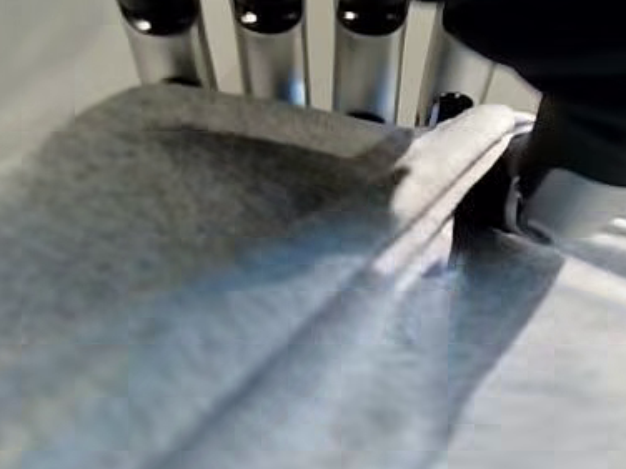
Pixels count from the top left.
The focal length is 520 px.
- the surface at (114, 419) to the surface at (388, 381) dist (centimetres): 4
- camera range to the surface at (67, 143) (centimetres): 9
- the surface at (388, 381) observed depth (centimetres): 7
